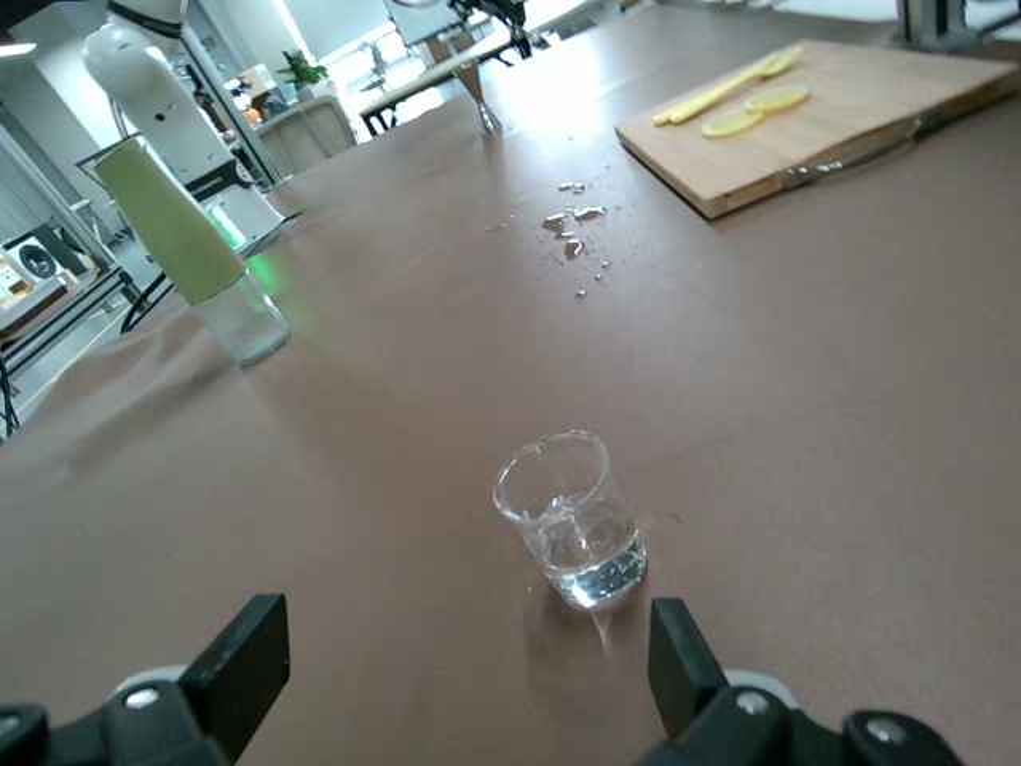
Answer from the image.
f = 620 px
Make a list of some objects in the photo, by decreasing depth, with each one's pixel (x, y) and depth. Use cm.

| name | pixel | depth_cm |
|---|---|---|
| clear drinking glass | [241, 316] | 64.7 |
| lemon slice | [728, 123] | 58.6 |
| lemon slice | [784, 98] | 57.7 |
| wooden cutting board | [862, 99] | 51.1 |

